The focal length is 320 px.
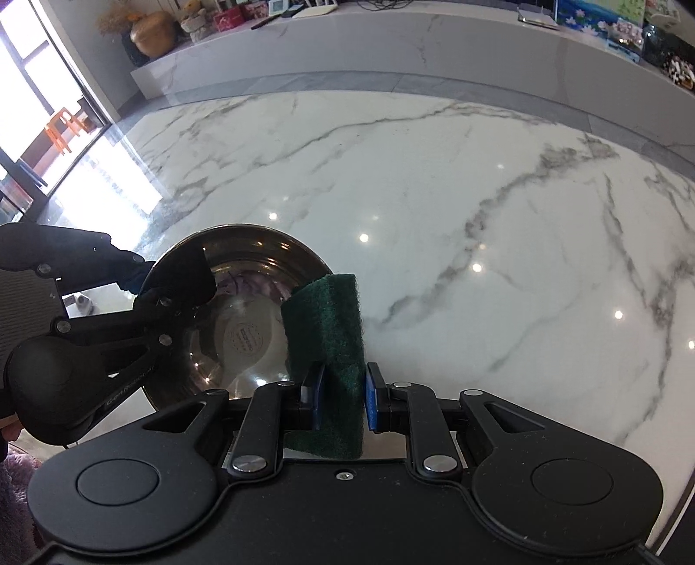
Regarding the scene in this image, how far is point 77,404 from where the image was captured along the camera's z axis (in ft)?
0.287

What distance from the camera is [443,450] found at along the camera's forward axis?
0.061 m

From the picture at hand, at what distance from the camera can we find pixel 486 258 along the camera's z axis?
0.822 feet

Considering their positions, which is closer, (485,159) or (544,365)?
(544,365)

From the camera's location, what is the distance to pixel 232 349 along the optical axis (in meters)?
0.172

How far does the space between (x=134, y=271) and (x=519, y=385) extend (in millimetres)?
262

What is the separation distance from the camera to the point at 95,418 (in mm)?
99

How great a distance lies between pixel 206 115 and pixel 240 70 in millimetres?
1397

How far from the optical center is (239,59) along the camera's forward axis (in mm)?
1399

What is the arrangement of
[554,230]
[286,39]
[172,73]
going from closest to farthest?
[554,230]
[286,39]
[172,73]

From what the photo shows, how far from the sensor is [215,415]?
0.248 feet

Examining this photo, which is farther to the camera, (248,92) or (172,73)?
(172,73)

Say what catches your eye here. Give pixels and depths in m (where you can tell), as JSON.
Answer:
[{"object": "white marble table", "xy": [456, 195], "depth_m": 0.286}, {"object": "shiny steel bowl", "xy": [247, 313], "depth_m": 0.174}, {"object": "bright window", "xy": [39, 108]}, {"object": "long white low cabinet", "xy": [391, 47], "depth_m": 1.088}]

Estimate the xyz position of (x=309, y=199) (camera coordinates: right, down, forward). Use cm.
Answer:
(-3.7, -9.5, 32.1)

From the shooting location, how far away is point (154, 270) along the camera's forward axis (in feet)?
0.529

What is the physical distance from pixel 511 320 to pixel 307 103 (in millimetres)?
406

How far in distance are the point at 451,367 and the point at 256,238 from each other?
155 mm

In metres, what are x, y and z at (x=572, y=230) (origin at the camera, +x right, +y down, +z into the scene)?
(0.211, -0.058, 0.245)
